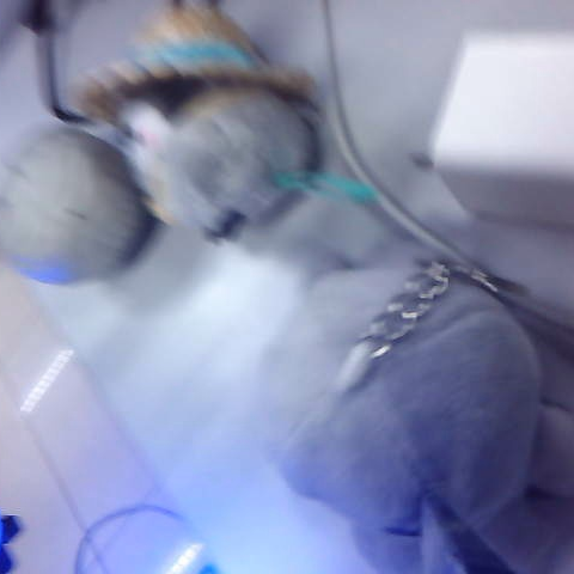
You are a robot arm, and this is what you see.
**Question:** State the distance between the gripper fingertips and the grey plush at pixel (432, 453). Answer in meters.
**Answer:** Measured from the fingertips, the grey plush at pixel (432, 453) is 0.042 m away.

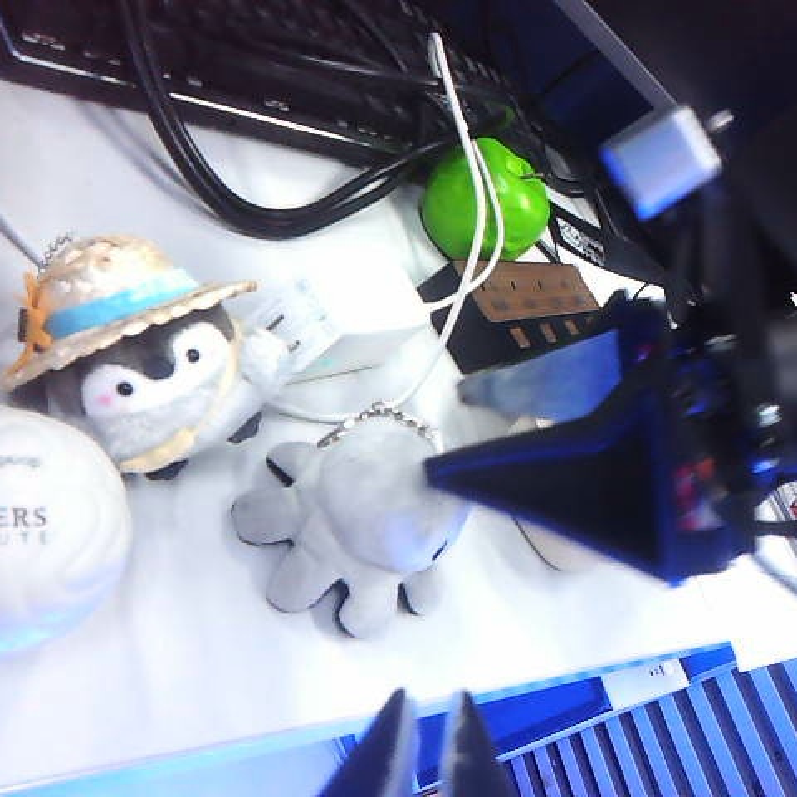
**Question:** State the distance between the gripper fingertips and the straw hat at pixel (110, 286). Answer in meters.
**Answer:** Measured from the fingertips, the straw hat at pixel (110, 286) is 0.158 m away.

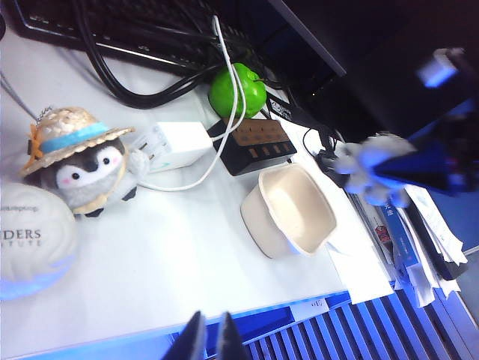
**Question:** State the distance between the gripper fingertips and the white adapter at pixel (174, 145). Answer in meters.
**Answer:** Measured from the fingertips, the white adapter at pixel (174, 145) is 0.223 m away.

